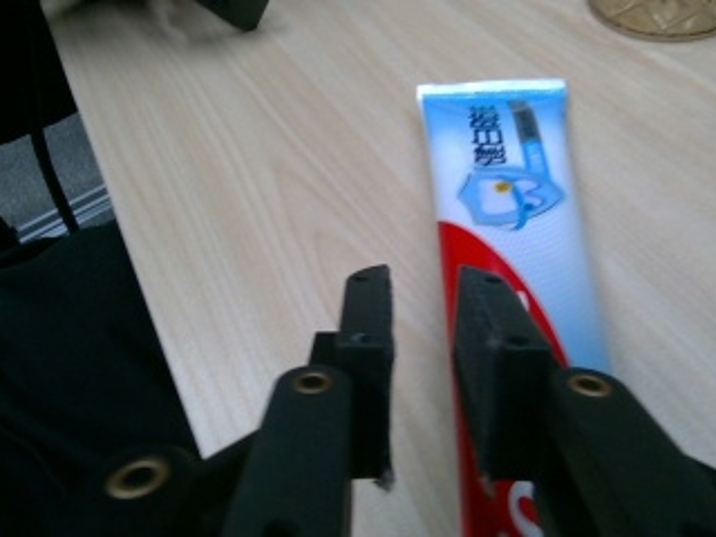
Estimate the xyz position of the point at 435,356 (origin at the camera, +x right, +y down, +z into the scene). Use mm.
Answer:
(24, 28, 151)

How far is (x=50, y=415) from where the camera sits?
0.785ft

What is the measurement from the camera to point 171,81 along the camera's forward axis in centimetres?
25.5

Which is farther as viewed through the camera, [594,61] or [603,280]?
[594,61]

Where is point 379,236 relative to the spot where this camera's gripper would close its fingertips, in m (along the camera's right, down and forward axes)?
(-0.004, -0.018, 0.066)

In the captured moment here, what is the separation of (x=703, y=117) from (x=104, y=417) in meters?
0.29

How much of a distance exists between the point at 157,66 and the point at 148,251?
0.414 feet

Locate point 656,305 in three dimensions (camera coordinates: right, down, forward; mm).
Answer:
(91, 11, 145)

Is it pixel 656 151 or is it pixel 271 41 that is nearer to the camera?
pixel 656 151

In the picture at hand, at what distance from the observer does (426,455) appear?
13.7cm

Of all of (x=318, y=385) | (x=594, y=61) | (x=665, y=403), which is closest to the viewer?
(x=318, y=385)

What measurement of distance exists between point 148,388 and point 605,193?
0.22 meters

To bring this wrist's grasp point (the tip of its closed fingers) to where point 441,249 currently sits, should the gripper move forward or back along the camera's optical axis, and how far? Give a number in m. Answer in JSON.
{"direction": "forward", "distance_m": 0.030}

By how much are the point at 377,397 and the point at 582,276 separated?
95 mm

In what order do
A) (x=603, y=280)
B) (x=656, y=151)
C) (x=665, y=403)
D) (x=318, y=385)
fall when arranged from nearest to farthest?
(x=318, y=385) < (x=665, y=403) < (x=603, y=280) < (x=656, y=151)

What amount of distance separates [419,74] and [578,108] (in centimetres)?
7.1

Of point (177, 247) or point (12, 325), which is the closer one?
point (177, 247)

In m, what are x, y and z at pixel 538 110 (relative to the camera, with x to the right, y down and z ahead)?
(0.065, -0.057, 0.174)

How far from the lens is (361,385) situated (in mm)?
75

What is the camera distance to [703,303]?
14.2 centimetres

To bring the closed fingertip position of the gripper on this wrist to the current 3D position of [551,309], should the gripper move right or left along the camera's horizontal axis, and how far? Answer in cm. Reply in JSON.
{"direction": "right", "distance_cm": 4.1}

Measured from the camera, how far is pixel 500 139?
6.46 inches

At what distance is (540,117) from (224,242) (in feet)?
0.41

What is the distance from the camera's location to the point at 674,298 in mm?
145

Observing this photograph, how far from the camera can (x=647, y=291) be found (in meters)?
0.15

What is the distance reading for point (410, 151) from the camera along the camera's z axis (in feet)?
0.65

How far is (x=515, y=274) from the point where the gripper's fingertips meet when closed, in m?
0.04
